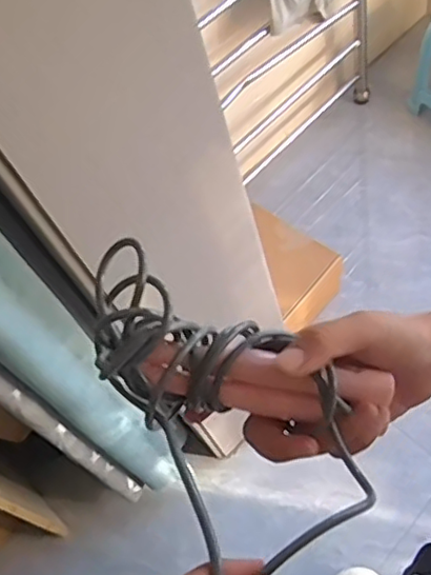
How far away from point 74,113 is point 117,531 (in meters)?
1.020

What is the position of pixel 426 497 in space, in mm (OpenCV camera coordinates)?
(438, 434, 1273)

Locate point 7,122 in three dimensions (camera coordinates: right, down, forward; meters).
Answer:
(-0.187, -0.152, 0.609)

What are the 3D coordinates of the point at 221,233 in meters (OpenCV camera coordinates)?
(0.011, -0.080, 0.920)

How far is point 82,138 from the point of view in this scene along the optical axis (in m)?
0.679

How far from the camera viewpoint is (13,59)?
1.888 ft

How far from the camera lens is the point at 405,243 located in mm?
1610

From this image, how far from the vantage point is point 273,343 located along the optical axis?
33.1 centimetres

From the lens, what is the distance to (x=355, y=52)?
174.3 centimetres

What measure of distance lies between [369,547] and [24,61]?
1108 mm

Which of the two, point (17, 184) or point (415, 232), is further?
point (415, 232)

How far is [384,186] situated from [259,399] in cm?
149.7

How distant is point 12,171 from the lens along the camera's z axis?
25.37 inches

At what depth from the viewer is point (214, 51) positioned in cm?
145.6

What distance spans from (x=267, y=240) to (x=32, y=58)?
0.949 metres

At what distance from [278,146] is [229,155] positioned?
3.539ft

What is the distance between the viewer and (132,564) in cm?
133.8

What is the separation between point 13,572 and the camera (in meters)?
1.420

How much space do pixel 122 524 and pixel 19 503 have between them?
24.6 cm
